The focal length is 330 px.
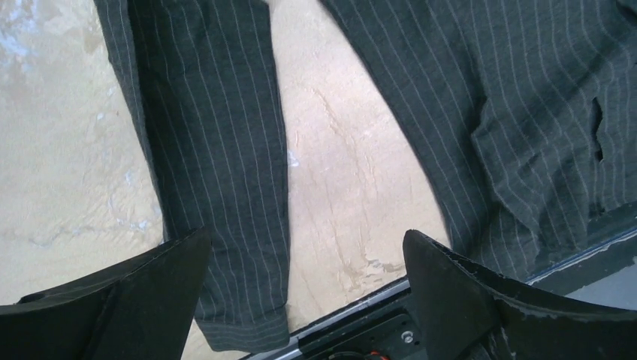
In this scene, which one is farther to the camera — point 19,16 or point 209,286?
point 209,286

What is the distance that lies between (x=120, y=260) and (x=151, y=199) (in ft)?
0.246

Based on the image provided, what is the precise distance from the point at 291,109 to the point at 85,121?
158mm

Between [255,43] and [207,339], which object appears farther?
[207,339]

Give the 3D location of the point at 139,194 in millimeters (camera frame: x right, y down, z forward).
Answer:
(-157, 11, 275)

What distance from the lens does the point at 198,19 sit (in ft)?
0.733

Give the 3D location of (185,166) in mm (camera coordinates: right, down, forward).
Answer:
(-114, -13, 267)

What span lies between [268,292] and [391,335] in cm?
15.8

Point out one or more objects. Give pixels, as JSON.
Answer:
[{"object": "black bar", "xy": [586, 255]}]

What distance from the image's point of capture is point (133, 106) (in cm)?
21.9

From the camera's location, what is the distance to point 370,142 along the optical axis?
0.277 m

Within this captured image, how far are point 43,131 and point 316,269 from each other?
25.9 cm

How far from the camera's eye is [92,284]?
0.267ft

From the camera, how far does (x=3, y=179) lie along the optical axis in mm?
258

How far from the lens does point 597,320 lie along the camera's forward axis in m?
0.045

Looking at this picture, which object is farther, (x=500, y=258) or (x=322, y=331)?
(x=322, y=331)

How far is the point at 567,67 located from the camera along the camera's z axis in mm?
260

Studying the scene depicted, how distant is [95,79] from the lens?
234mm
